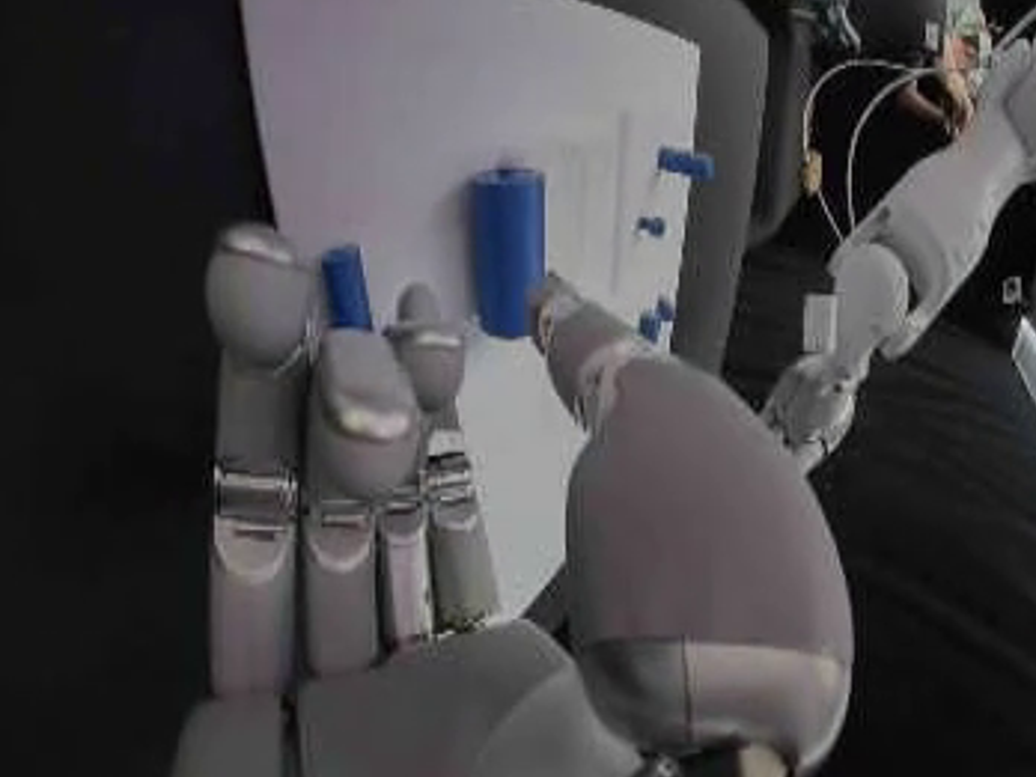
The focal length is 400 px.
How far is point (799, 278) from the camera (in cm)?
196.3
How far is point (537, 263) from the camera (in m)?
0.163
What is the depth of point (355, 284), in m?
0.125
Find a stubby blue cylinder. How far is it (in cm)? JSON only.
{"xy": [510, 203], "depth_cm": 14.8}
